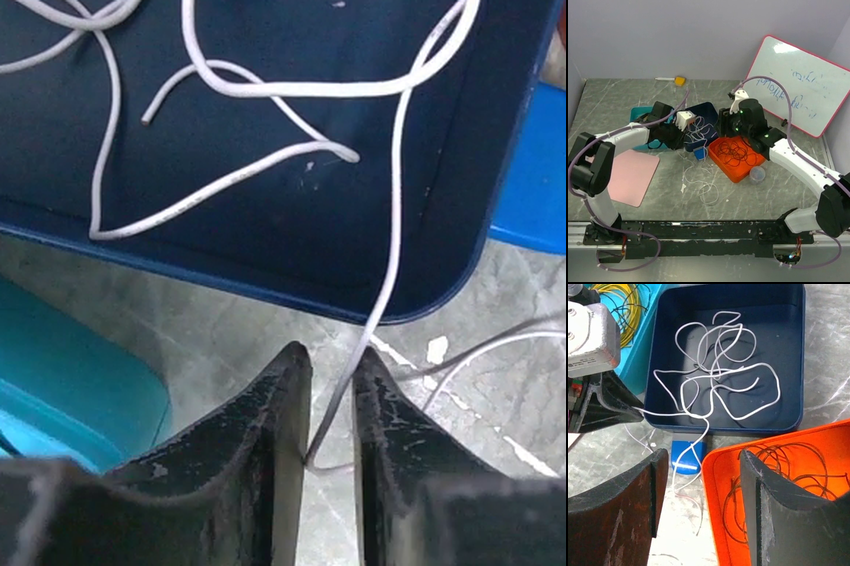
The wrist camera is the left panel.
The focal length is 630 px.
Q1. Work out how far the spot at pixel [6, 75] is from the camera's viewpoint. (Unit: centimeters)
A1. 16.8 centimetres

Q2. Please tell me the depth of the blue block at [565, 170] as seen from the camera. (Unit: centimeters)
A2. 15.8 centimetres

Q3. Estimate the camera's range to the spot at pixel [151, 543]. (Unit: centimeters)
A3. 4.1 centimetres

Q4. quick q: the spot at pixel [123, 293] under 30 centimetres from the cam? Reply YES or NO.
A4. YES

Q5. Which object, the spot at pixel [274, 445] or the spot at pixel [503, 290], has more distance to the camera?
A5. The spot at pixel [503, 290]

